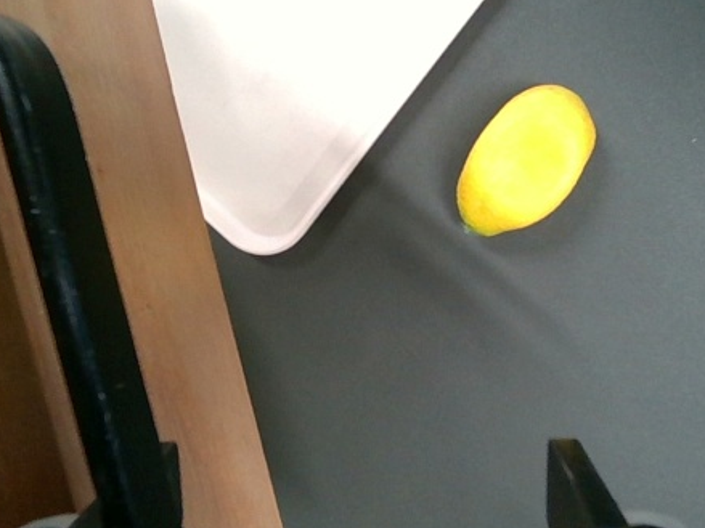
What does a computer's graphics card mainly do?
Renders images for the display

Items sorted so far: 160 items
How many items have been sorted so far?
160 items have been sorted so far.

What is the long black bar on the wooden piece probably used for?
Pulling something open, as a handle

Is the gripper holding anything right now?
No, the gripper does not appear to be holding anything.

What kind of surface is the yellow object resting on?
A plain dark grey surface

Depth estimate for the thin black bar handle at (69, 284), please.
roughly 105 mm

